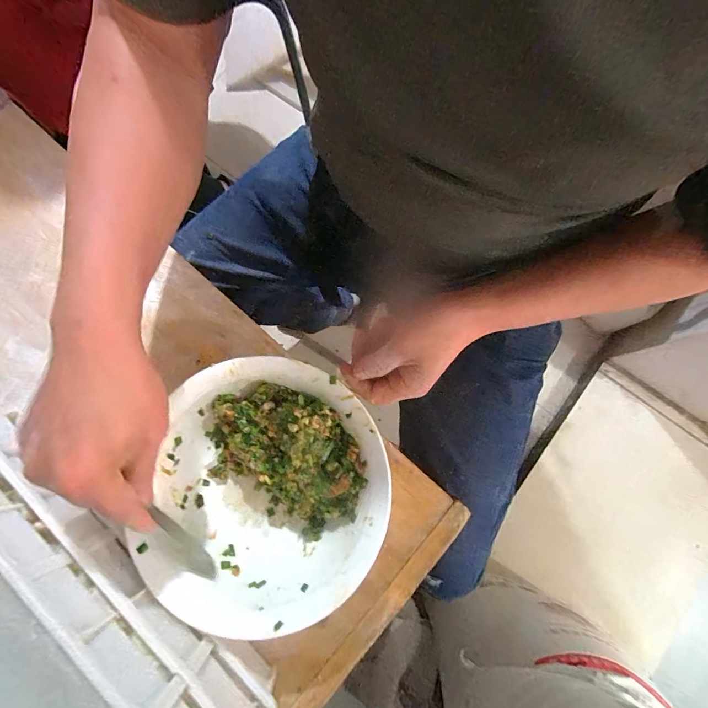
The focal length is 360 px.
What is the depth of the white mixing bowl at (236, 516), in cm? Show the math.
Edges: (257, 356), (257, 641)
Physical span ≈ 26.1 cm
Apparent span = 641 - 356 = 285 px
Depth = focal length × physical span / apparent span = 360 × 26.1 / 285 = 33.0 cm
